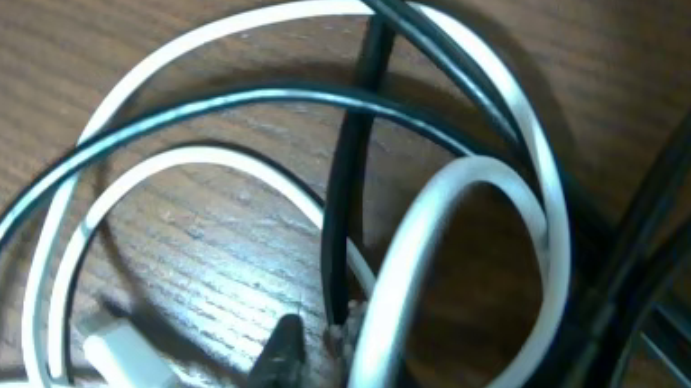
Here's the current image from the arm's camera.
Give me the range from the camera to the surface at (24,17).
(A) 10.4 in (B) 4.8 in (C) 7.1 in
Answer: B
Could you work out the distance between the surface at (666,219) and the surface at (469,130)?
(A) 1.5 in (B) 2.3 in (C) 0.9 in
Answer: A
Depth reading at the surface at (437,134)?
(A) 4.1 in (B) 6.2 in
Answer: A
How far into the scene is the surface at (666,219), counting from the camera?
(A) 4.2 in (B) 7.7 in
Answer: A
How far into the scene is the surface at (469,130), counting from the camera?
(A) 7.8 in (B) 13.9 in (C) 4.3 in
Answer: C
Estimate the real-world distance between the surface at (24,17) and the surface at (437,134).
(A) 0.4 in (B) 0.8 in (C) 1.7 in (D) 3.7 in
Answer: D
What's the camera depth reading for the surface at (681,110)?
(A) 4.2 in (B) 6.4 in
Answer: A
